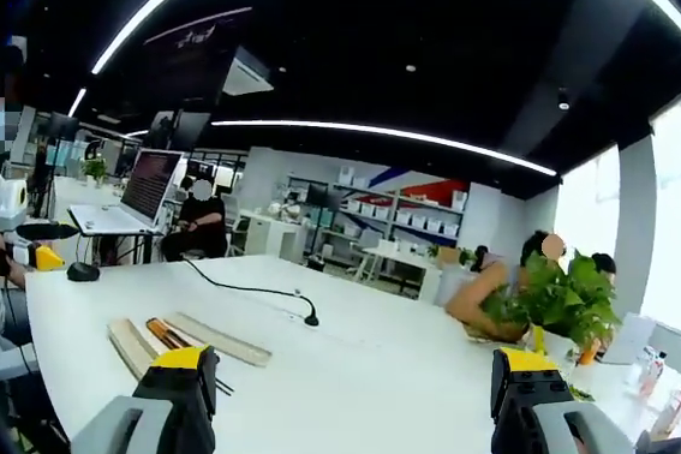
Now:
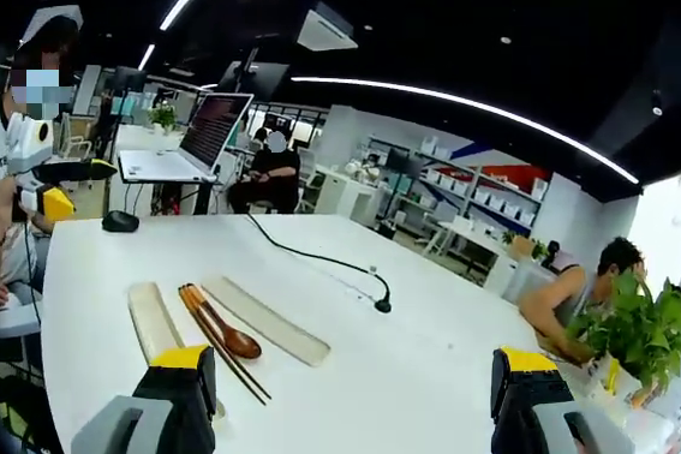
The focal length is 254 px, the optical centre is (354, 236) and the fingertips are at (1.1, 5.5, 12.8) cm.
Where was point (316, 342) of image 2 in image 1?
[260, 351]
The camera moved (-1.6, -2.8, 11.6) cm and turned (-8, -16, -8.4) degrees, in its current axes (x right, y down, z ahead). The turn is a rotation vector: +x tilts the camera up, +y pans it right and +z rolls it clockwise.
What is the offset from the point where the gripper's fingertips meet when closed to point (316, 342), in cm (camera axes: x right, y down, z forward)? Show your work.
Match in image 1: (260, 351)
Lens distortion: too large to triangulate
Depth by eye ≈ 35.9 cm
Right of the camera ≈ -5.8 cm
Down from the camera ≈ 16.2 cm
From the fingertips = (right, down, depth) - fingertips = (-5.8, 16.2, 35.9) - (1.1, 5.5, 12.8) = (-6.9, 10.7, 23.1) cm
Between the fingers? no
